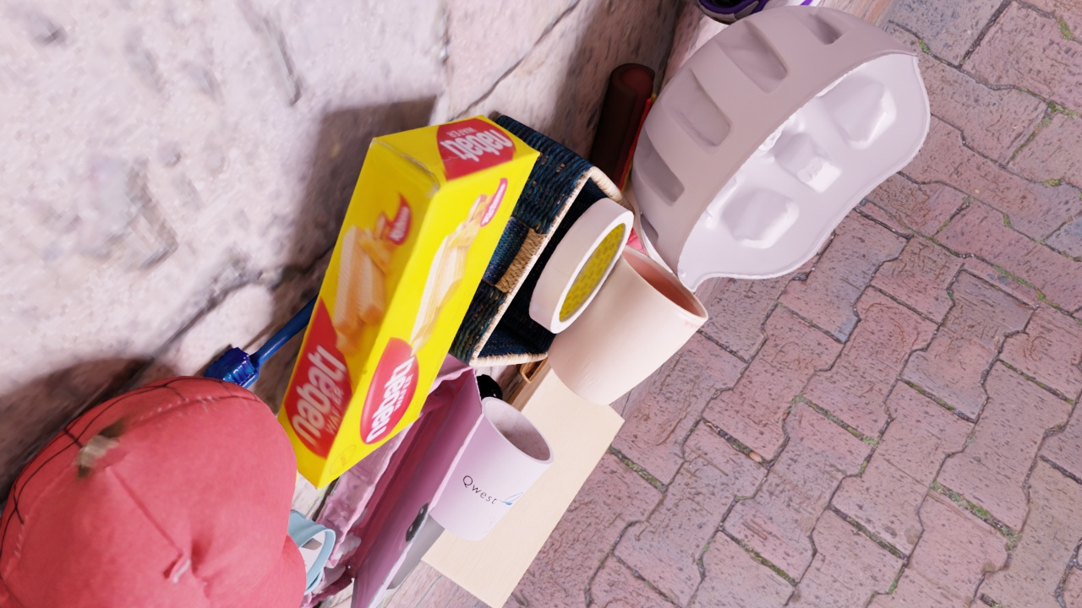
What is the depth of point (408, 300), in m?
0.387
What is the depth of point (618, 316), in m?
0.557
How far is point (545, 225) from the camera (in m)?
0.513
